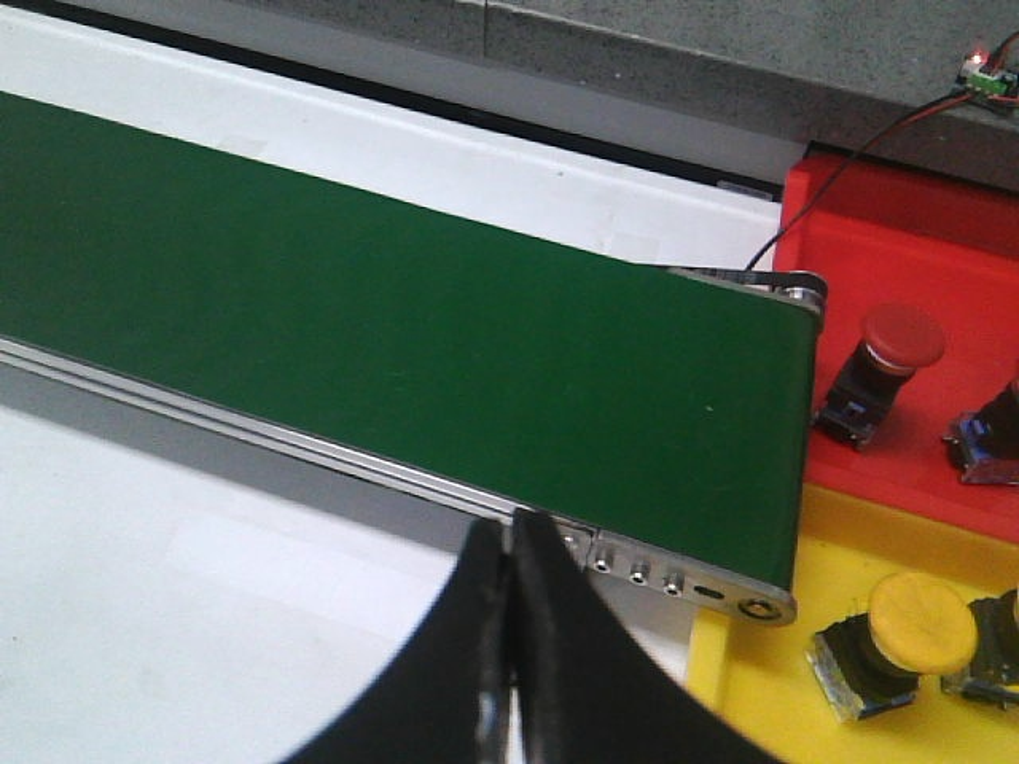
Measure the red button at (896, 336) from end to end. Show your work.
Physical size ≈ 3.6 cm
Edge pixels: (863, 336), (943, 336)
Size in pixels = 943 - 863 = 80 px
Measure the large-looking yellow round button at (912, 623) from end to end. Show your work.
Physical size ≈ 3.7 cm
Edge pixels: (870, 623), (975, 623)
Size in pixels = 975 - 870 = 105 px
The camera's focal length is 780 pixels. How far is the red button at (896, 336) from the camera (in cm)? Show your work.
Depth = focal length · physical size / size in pixels = 780 · 3.6 / 80 = 35.1 cm
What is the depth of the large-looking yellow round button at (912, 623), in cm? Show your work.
Depth = focal length · physical size / size in pixels = 780 · 3.7 / 105 = 27.5 cm
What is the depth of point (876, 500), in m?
0.367
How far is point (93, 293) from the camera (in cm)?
36.5
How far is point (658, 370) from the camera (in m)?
0.358
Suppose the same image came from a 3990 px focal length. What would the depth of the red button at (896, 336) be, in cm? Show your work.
Depth = focal length · physical size / size in pixels = 3990 · 3.6 / 80 = 179.6 cm
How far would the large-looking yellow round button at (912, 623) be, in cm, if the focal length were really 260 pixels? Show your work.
Depth = focal length · physical size / size in pixels = 260 · 3.7 / 105 = 9.2 cm
